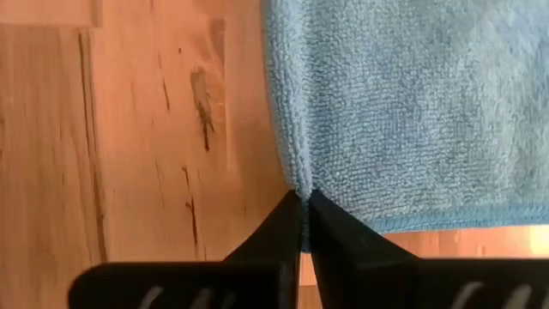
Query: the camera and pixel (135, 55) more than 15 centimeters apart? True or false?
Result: False.
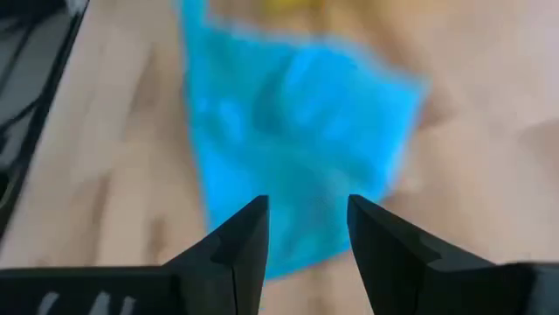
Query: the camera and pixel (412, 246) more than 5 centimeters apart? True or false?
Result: True.
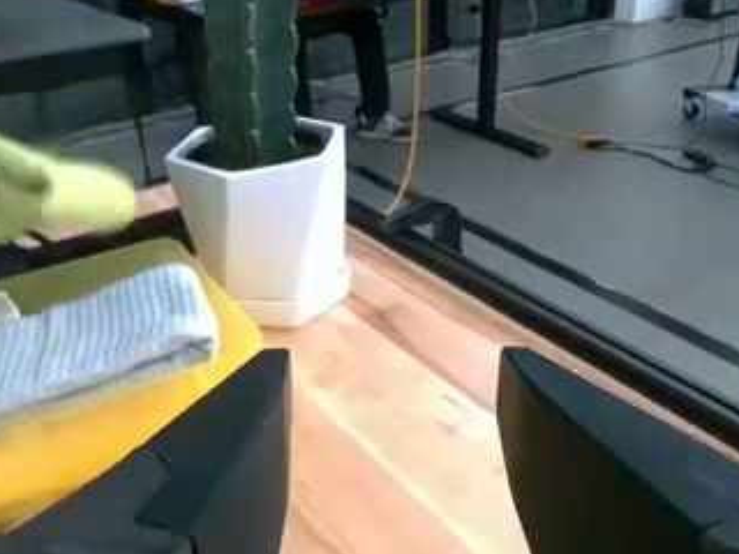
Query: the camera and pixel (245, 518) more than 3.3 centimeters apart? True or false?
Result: True.
